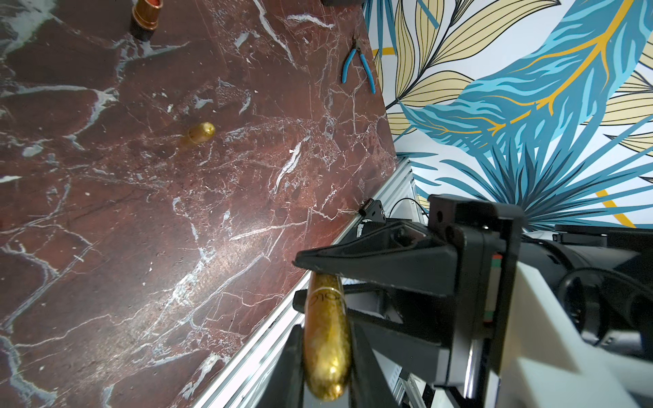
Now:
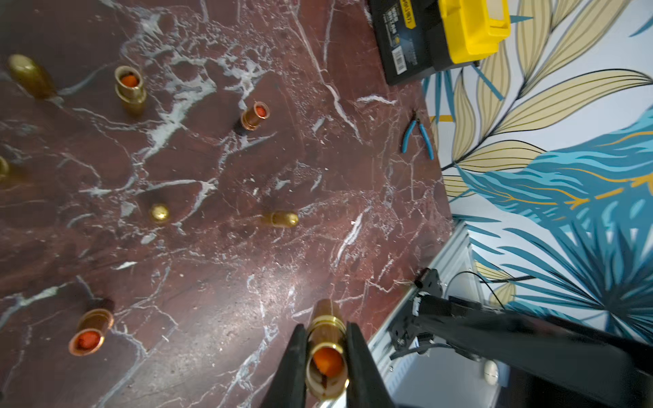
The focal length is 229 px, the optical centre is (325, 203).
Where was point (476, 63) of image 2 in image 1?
out of view
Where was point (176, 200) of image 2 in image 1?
[64, 109]
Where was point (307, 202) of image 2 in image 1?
[236, 125]
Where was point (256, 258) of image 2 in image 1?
[180, 180]
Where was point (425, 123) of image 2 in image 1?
[367, 54]
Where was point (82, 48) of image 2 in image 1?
out of view
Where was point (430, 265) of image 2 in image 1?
[373, 197]
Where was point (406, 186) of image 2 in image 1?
[348, 119]
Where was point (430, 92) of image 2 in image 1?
[372, 22]
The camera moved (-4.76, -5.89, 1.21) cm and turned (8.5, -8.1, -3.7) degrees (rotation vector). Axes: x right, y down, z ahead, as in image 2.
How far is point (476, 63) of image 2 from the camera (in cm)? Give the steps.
Same point in image 1: out of view, so can't triangulate
Estimated depth ≈ 52.2 cm
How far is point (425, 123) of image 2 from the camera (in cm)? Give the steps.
Same point in image 1: (367, 54)
Lens distortion: small, but non-square pixels can throw off triangulation
Estimated depth ≈ 57.0 cm
